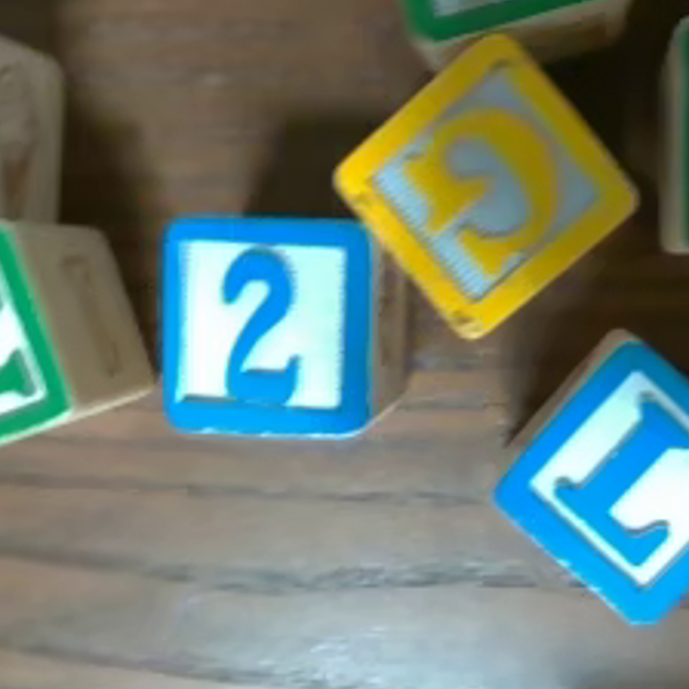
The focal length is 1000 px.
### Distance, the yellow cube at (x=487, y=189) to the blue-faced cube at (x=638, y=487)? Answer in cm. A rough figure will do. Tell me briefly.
About 5 cm.

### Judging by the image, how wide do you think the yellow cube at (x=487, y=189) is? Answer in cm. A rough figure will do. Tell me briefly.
Probably around 3 cm.

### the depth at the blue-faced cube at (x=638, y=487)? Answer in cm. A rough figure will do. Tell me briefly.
14 cm.

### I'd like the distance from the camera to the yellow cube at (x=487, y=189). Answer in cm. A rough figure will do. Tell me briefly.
13 cm.

